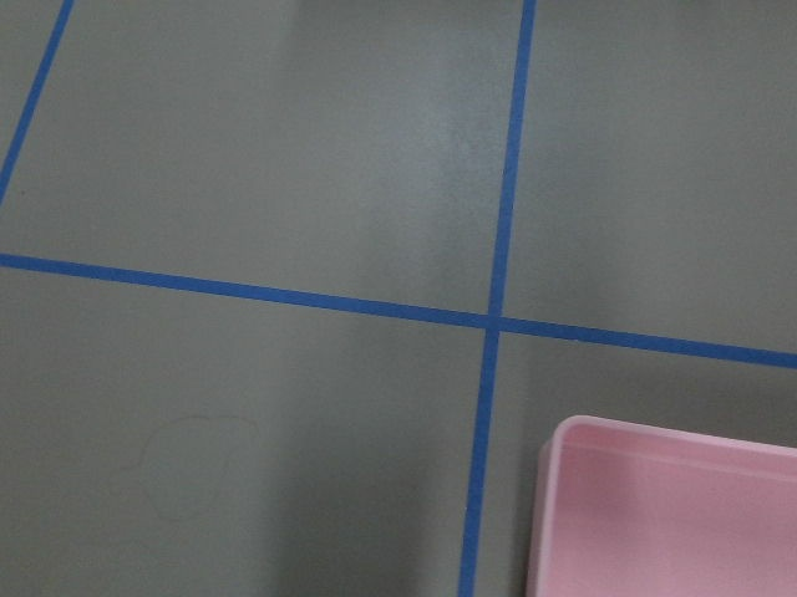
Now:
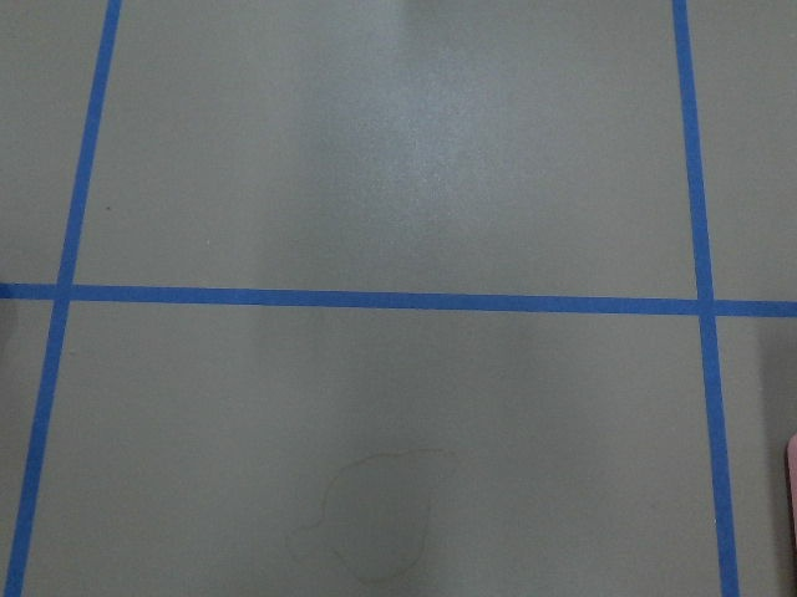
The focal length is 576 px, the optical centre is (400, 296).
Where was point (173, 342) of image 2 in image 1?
[50, 305]
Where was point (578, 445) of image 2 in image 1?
[360, 428]
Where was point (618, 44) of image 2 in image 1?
[463, 88]
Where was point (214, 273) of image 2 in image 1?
[92, 252]
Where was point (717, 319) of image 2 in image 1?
[501, 333]
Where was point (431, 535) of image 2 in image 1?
[223, 488]
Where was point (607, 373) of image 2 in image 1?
[396, 370]
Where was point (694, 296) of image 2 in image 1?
[484, 312]
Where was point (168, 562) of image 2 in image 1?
[13, 482]
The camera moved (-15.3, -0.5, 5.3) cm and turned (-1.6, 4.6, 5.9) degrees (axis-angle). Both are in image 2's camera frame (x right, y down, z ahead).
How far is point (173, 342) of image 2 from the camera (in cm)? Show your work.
Same point in image 1: (50, 305)
Lens distortion: small
Corrected for the turn = (50, 305) rotated by (1.6, -4.6, -5.9) degrees = (-14, 329)
Shift in x = -14 - 173 = -187 px
Pixels from centre = -14 - 400 = -414 px
Depth = (focal length × move right - pixels from centre × move ahead) / shift = (576 × (-15.3) - (-414) × 5.3) / (-187) = (-8812.8 - (-2194.2)) / (-187) = -6618.6 / (-187) = 35.4 cm
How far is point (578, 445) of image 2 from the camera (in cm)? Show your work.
Same point in image 1: (360, 428)
Lens distortion: small
Corrected for the turn = (360, 428) rotated by (1.6, -4.6, -5.9) degrees = (327, 418)
Shift in x = 327 - 578 = -251 px
Pixels from centre = 327 - 400 = -73 px
Depth = (focal length × move right - pixels from centre × move ahead) / shift = (576 × (-15.3) - (-73) × 5.3) / (-251) = (-8812.8 - (-386.9)) / (-251) = -8425.9 / (-251) = 33.6 cm
